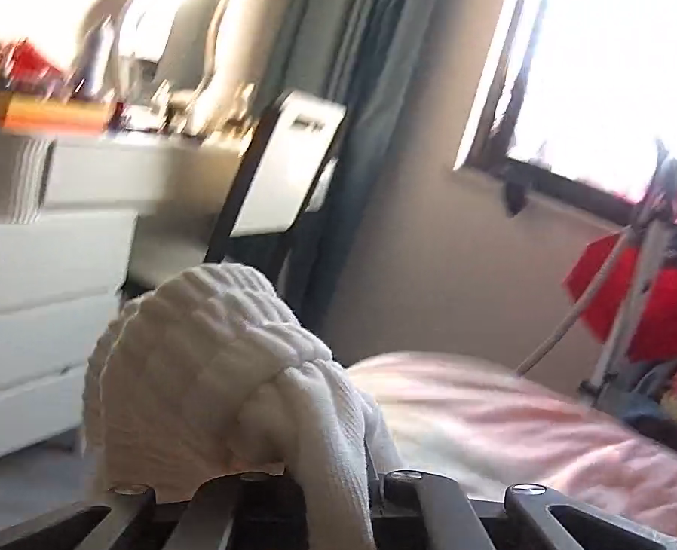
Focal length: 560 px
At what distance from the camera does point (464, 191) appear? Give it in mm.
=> around 1786 mm
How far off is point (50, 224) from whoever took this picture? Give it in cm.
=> around 92.1 cm
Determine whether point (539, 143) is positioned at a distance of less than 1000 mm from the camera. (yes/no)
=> no
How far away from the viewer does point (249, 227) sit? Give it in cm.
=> around 131.9 cm
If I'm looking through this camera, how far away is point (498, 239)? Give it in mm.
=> around 1742 mm
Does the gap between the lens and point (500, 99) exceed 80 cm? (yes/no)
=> yes
